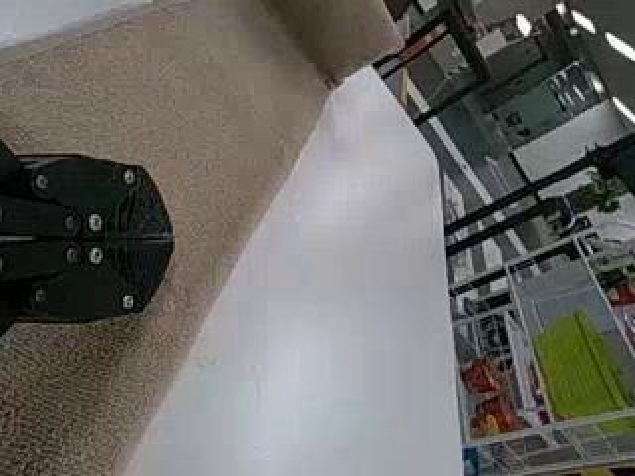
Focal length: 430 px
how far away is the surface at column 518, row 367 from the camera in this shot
74.8 inches
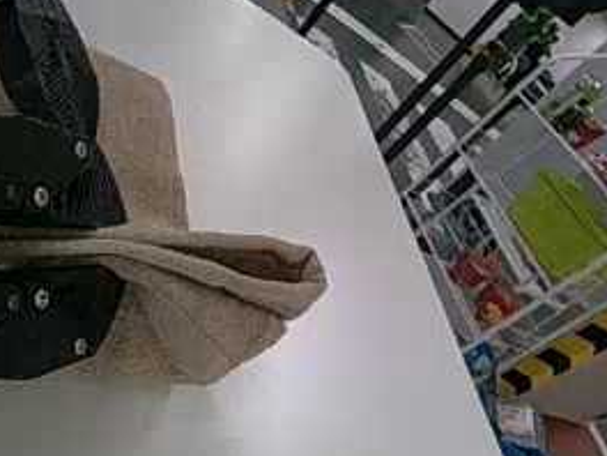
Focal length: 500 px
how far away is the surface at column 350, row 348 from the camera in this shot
15.5 inches
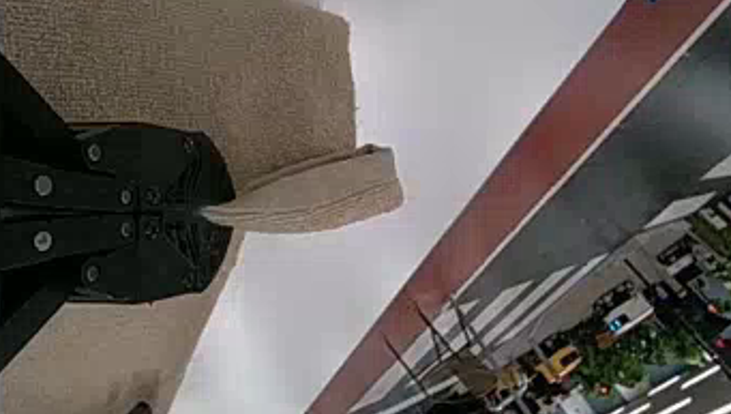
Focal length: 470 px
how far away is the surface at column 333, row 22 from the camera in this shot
10.8 inches
